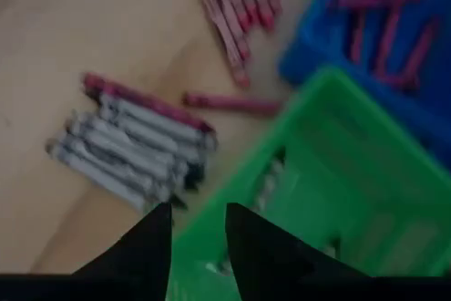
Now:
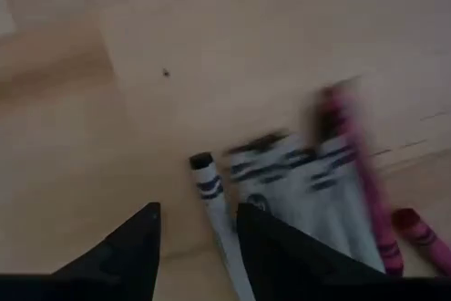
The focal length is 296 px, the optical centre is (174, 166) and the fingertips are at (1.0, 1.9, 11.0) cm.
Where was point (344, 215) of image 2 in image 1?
[139, 120]
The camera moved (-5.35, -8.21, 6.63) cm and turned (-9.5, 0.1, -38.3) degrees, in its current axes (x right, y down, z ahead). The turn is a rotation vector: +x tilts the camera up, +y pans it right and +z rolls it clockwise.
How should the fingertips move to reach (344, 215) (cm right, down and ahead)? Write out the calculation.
Same point in image 1: (139, 120)
Lens distortion: small
Without the rotation = (139, 120) rotated by (9.5, -0.1, 38.3) degrees = (191, 59)
Shift in y = 59 - 215 = -156 px
Pixels from centre = 59 - 166 = -107 px
Depth = (focal length × move down - pixels from centre × move ahead) / shift = (296 × (-8.21) - (-107) × 6.63) / (-156) = (-2430.16 - (-709.41)) / (-156) = -1720.75 / (-156) = 11.0 cm
Right of the camera = (x - centre x) × depth / focal length = (344 - 174) × 11.0 / 296 = 6.3 cm
Down from the camera = (y - centre y) × depth / focal length = (215 - 166) × 11.0 / 296 = 1.8 cm
From the fingertips = (right, down, depth) - fingertips = (6.3, 1.8, 11.0) - (1.0, 1.9, 11.0) = (5.3, -0.1, 0.0) cm
Between the fingers? no
